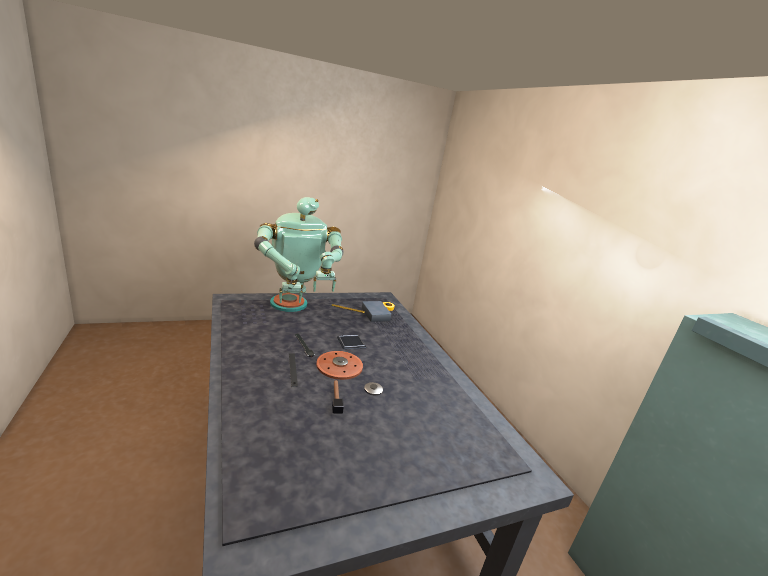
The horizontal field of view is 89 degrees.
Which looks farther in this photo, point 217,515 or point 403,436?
point 403,436

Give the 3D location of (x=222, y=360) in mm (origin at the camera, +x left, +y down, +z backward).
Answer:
(795, 357, -1921)

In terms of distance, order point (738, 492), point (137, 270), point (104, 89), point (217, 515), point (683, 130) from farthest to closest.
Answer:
point (137, 270)
point (104, 89)
point (683, 130)
point (738, 492)
point (217, 515)

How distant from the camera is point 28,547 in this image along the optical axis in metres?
1.743

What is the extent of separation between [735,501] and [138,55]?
164.06 inches

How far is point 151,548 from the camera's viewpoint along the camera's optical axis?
1.817m

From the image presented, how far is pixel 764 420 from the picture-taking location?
4.423 ft

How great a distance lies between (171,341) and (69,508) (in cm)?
159.4

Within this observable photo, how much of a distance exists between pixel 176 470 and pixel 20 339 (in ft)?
4.438

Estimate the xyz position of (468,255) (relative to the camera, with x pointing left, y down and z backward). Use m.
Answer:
(-0.776, -0.298, -3.582)

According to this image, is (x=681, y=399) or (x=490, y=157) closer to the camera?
(x=681, y=399)

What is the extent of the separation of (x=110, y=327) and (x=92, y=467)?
162.6cm

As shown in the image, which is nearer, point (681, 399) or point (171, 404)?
point (681, 399)

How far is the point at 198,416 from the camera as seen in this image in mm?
2618

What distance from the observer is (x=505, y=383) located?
312.3 centimetres

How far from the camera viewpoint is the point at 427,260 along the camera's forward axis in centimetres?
429.1

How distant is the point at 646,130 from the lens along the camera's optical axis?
6.839 feet

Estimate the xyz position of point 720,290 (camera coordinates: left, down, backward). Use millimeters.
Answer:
(-1534, 11, -1778)

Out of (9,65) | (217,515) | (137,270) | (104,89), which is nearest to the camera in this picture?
(217,515)

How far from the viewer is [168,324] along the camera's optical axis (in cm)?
360.8

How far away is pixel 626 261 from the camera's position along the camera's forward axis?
7.183ft

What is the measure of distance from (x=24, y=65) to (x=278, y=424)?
114.93 inches

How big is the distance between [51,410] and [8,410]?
20.2cm
